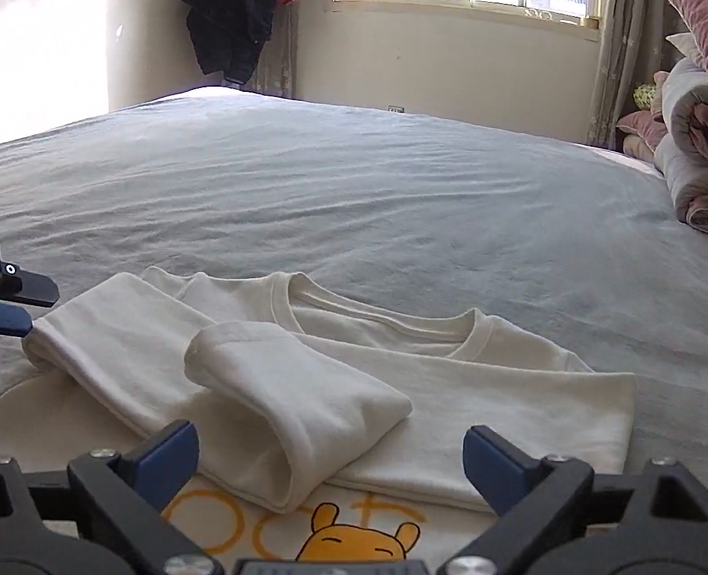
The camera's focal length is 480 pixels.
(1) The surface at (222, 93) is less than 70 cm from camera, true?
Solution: no
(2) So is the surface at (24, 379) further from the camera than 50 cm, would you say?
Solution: no
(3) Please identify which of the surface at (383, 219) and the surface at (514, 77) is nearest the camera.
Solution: That would be the surface at (383, 219).
